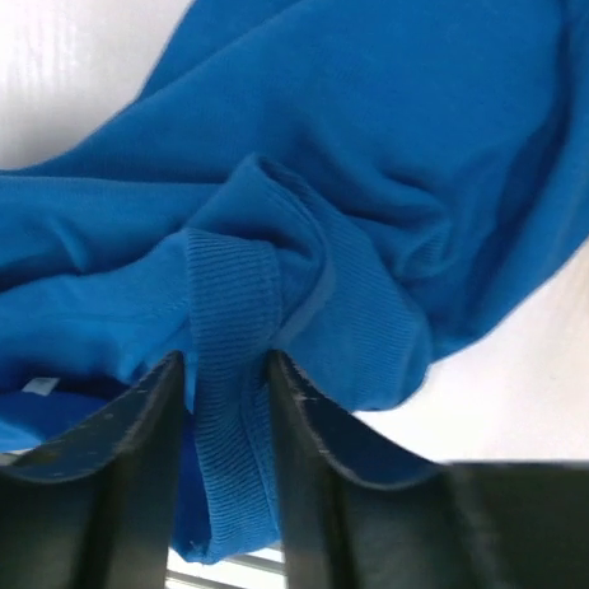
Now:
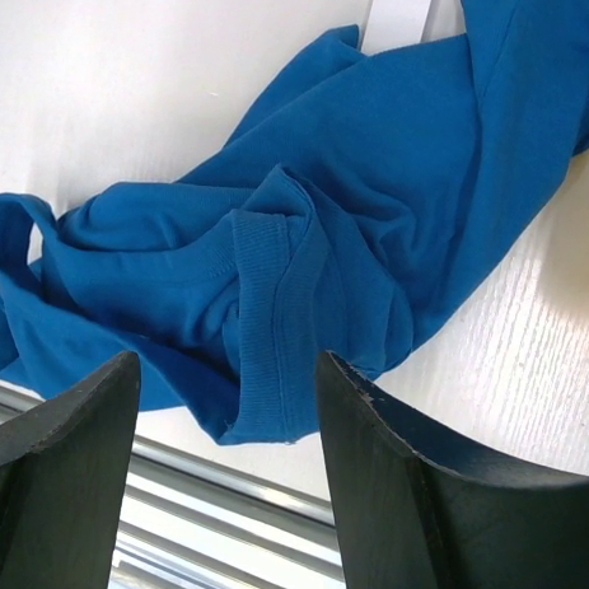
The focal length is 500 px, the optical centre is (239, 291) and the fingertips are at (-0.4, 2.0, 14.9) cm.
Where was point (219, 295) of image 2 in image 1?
[166, 342]
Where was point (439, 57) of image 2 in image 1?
out of view
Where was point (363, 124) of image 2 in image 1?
[382, 73]
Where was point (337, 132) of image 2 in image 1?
[339, 88]
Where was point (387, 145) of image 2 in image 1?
[418, 108]
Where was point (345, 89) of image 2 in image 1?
[354, 12]
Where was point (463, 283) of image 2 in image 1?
[506, 299]
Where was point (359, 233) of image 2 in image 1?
[376, 257]
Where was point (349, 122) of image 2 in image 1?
[359, 72]
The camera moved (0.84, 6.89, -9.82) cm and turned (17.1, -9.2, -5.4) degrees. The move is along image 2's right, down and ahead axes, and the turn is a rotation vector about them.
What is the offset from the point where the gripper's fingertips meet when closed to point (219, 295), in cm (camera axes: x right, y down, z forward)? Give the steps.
Same point in image 1: (166, 342)
Lens distortion: small
With the camera's turn undone = (166, 342) rotated by (-17.1, 9.2, 5.4) degrees = (233, 497)
Parallax in y = 497 - 295 = 202 px
Pixels from centre = 497 - 291 = 206 px
Depth = (focal length × move down - pixels from centre × move ahead) / parallax = (500 × 6.89 - 206 × (-9.82)) / 202 = (3445 - (-2022.92)) / 202 = 5467.92 / 202 = 27.1 cm
Right of the camera = (x - centre x) × depth / focal length = (219 - 239) × 27.1 / 500 = -1.1 cm
Down from the camera = (y - centre y) × depth / focal length = (295 - 291) × 27.1 / 500 = 0.2 cm
From the fingertips = (right, down, depth) - fingertips = (-1.1, 0.2, 27.1) - (-0.4, 2.0, 14.9) = (-0.7, -1.8, 12.2) cm
If I closed now, would that point be between the fingertips? no
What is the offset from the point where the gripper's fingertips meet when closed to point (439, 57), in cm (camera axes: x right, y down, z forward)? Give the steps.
Same point in image 1: out of view, so can't triangulate
Estimated depth ≈ 24.2 cm
Right of the camera ≈ 9.8 cm
Down from the camera ≈ -11.5 cm
From the fingertips = (right, down, depth) - fingertips = (9.8, -11.5, 24.2) - (-0.4, 2.0, 14.9) = (10.2, -13.5, 9.3) cm
If I closed now, would that point be between the fingertips? no
